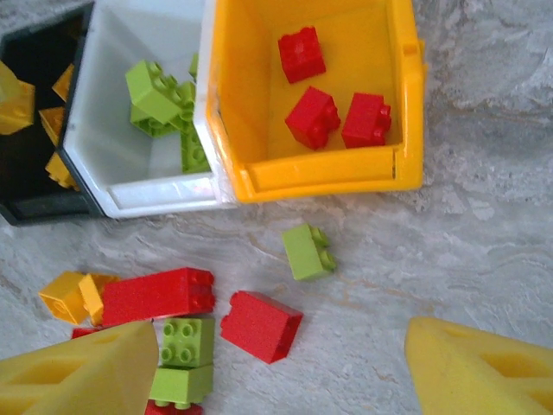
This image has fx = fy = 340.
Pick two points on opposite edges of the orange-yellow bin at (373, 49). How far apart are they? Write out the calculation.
Actual size ≈ 12.1 cm
Edges: (207, 101), (422, 101)
Size in pixels = 422 - 207 = 215 px
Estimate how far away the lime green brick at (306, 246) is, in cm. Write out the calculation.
Actual size ≈ 3.4 cm
Edges: (300, 226), (317, 277)
Size in pixels = √((317 - 300)² + (277 - 226)²) = 54 px
Depth = focal length · actual size / size in pixels = 340 · 3.4 / 54 = 21.4 cm
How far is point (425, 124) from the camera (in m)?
0.238
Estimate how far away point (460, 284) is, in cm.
20.3
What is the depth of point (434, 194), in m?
0.222
